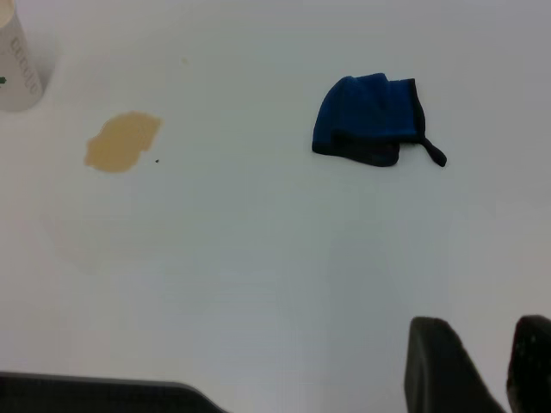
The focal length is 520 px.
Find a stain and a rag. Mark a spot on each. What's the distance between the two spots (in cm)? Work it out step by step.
Stain: at (122, 142), depth ≈ 62.3 cm
Rag: at (366, 120), depth ≈ 60.8 cm
Difference across the image ≈ 28.7 cm
Depth difference = 62.3 - 60.8 = 1.5 cm
Straight-line distance = sqrt(difference across the image^2 + depth difference^2) = sqrt(28.7^2 + 1.5^2) = 28.7 cm
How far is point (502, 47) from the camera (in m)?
0.686
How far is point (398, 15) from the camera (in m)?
0.727
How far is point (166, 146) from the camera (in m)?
0.617
